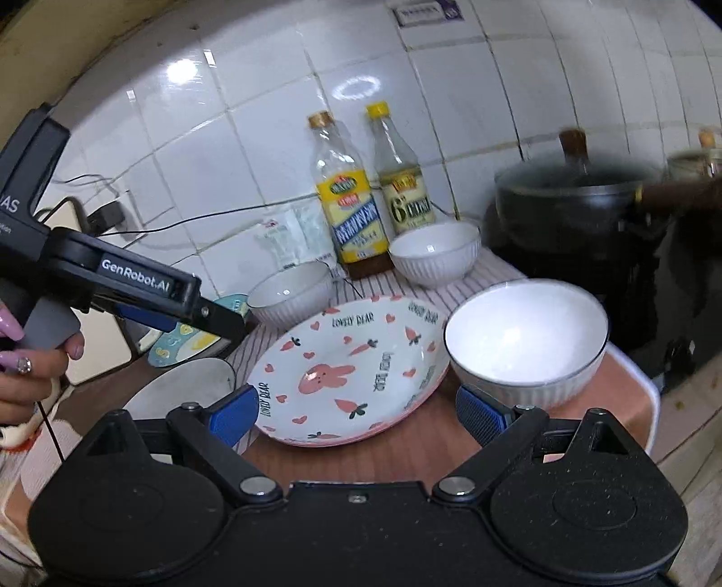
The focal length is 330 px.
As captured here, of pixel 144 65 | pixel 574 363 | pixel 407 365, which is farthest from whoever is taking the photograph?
pixel 144 65

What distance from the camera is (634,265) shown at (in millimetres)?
289

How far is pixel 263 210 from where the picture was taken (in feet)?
1.725

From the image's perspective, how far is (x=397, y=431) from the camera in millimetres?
246

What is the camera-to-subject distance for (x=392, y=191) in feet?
1.523

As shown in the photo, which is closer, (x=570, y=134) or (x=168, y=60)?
(x=570, y=134)

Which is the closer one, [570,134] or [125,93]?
[570,134]

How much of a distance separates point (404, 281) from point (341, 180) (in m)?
0.169

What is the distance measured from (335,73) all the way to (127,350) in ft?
2.072

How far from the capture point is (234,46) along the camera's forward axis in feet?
1.265

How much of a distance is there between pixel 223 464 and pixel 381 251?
458mm

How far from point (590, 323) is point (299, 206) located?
452mm

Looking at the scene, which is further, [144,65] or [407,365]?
[144,65]

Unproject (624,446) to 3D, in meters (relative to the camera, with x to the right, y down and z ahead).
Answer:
(0.069, 0.035, 0.060)

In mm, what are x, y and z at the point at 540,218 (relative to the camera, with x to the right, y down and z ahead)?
(207, -104, 325)

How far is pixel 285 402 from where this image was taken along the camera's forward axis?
303 millimetres

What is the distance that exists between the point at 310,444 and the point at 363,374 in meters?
0.101

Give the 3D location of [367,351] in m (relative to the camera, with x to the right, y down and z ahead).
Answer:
(0.011, 0.041, 0.333)

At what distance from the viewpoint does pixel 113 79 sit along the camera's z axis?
14.53 inches

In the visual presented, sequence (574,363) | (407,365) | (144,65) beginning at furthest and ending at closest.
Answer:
(144,65) → (407,365) → (574,363)

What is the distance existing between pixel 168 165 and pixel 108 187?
0.468 ft

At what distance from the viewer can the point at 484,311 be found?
0.251 metres

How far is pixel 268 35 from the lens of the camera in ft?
1.259
